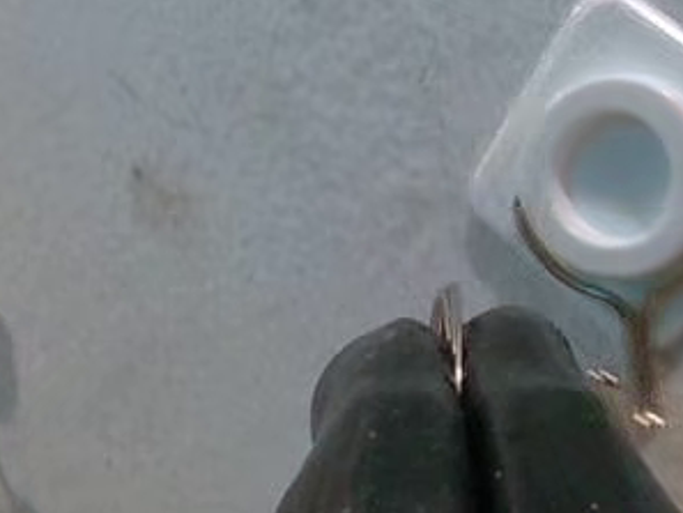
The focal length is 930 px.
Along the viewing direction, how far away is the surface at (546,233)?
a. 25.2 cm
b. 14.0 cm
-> b
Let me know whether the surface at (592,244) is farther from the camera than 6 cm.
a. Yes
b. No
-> a
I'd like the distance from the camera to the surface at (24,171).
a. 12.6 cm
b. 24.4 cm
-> b
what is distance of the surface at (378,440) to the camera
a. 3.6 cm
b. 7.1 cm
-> b
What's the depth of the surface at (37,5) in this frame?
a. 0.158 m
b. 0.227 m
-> b
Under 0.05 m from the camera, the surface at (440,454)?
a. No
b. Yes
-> a
